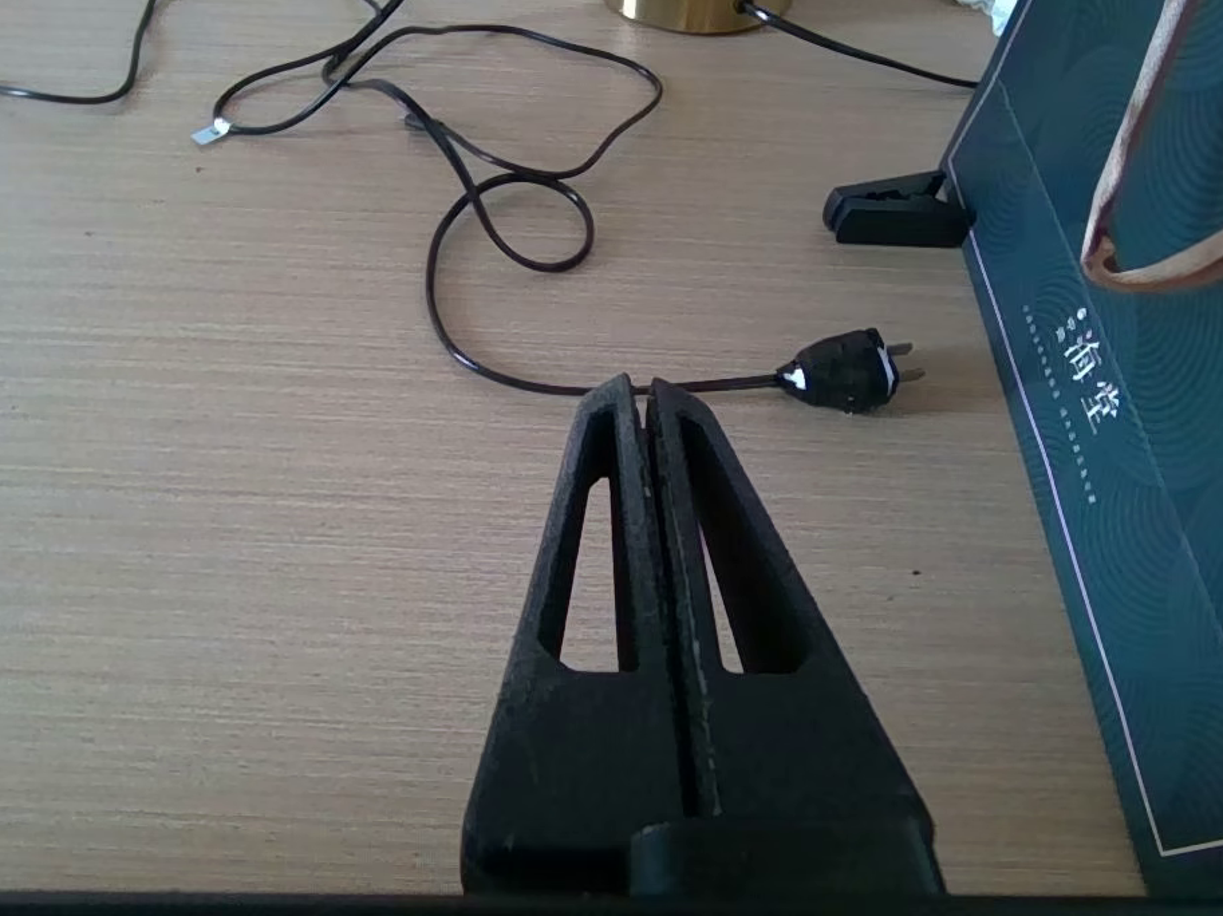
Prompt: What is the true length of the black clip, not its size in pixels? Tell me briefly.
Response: Approximately 0.071m.

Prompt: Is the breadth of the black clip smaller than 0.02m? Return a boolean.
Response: False

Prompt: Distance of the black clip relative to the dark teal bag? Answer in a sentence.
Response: They're about 0.188m apart.

